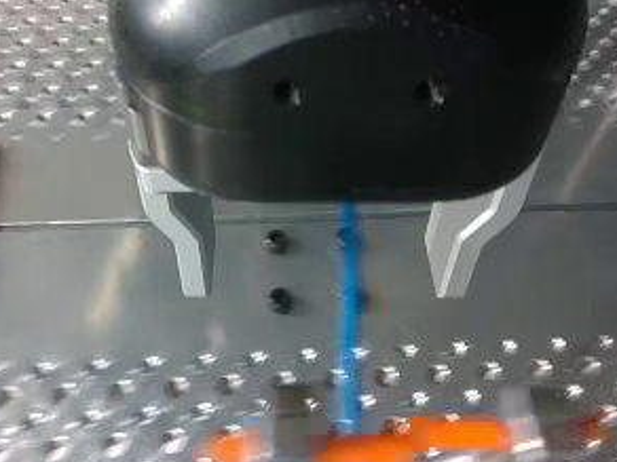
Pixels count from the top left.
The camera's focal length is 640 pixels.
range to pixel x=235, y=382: 24.0cm.
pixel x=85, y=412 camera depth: 22.9cm.
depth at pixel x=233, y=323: 25.5cm.
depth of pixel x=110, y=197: 29.1cm.
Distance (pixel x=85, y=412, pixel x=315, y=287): 10.2cm.
